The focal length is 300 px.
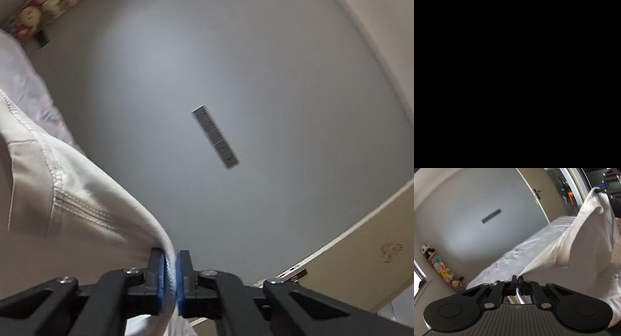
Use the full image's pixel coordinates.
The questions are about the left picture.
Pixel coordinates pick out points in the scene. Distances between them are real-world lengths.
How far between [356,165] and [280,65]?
855 millimetres

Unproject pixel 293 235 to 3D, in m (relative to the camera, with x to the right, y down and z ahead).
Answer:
(0.581, 0.439, 1.946)

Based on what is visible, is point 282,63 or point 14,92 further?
point 282,63

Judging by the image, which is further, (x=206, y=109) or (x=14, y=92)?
(x=206, y=109)

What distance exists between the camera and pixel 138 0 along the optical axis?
192.2cm

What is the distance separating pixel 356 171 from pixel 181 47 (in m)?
1.46

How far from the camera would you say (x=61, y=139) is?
3.644 ft

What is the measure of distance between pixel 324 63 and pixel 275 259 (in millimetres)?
1383

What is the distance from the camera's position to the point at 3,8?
63.81 inches

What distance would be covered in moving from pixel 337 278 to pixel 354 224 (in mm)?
380

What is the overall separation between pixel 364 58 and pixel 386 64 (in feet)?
0.60

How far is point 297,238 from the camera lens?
1.94 m

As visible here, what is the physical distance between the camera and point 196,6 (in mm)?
1940

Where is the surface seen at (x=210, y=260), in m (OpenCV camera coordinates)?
(0.027, 0.603, 1.950)

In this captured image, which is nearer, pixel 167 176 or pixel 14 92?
pixel 14 92

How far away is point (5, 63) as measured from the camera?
95.2 cm

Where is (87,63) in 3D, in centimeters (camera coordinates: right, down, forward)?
(-81.0, -73.9, 193.3)

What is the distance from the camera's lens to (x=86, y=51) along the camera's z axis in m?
1.93

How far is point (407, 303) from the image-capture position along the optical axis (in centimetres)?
267.3

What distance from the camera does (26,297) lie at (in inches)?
2.60

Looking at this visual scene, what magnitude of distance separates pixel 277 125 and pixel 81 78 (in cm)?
137.0
